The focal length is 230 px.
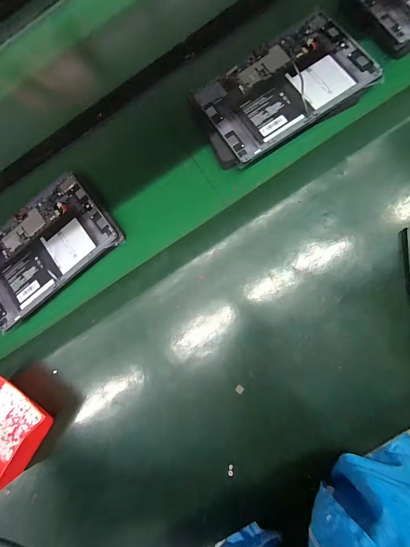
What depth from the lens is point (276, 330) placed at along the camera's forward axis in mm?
354

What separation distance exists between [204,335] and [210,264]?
11.5 cm

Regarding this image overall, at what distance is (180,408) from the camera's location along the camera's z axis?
0.362 m

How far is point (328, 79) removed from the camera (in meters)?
0.368

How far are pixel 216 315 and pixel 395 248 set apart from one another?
0.903 ft

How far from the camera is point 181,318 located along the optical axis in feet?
1.221

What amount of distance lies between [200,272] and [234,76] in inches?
13.20

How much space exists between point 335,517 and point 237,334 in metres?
0.212

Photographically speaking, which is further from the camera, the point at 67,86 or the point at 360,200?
the point at 67,86

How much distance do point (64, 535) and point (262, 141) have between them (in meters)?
0.655

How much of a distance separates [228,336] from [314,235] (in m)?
0.204

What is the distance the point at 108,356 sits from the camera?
0.368 m

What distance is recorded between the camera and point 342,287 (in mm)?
329

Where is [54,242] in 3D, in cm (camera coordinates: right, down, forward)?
(-26.0, -5.3, 39.9)

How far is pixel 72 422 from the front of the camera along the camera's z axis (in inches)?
14.37

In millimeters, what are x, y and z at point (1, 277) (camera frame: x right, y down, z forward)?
(-357, 8, 406)

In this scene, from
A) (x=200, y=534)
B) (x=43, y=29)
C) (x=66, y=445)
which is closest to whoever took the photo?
(x=200, y=534)

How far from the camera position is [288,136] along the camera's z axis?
0.365 meters

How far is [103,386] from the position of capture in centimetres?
36.5

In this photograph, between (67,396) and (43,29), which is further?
(43,29)

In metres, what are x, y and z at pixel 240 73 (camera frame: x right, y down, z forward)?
(0.059, -0.337, 0.390)

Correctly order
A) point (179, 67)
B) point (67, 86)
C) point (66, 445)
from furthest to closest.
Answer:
point (67, 86), point (179, 67), point (66, 445)
